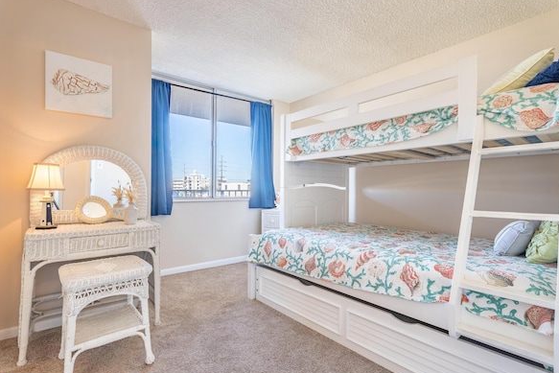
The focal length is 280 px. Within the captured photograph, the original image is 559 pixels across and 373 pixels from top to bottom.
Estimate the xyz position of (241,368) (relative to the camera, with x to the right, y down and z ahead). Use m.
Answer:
(-0.22, 1.06, 1.63)

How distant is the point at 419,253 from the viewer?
69.8 inches

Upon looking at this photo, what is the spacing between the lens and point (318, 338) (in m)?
1.99

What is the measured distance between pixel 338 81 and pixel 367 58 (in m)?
0.65

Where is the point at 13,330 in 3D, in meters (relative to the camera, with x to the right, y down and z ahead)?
(-1.86, 1.01, 1.94)

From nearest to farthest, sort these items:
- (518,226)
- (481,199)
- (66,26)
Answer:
(518,226), (66,26), (481,199)

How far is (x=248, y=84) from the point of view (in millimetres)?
3813

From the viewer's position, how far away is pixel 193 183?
370 centimetres

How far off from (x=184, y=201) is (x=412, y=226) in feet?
8.87

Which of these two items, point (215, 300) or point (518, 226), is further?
point (215, 300)

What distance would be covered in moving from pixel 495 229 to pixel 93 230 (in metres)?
3.20

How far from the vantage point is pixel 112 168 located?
7.72 ft

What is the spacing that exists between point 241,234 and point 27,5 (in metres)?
3.14

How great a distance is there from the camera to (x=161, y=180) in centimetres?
327

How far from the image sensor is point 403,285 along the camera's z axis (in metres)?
1.56

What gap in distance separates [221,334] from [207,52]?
103 inches

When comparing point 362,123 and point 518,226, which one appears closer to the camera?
point 518,226

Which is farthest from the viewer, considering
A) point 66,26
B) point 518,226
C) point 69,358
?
point 66,26

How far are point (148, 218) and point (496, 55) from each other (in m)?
3.42

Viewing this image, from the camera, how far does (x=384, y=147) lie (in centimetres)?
210

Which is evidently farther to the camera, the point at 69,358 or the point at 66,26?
the point at 66,26

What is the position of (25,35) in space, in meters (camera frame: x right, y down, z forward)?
(-1.81, -1.07, 2.02)

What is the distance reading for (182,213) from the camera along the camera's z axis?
3596 millimetres
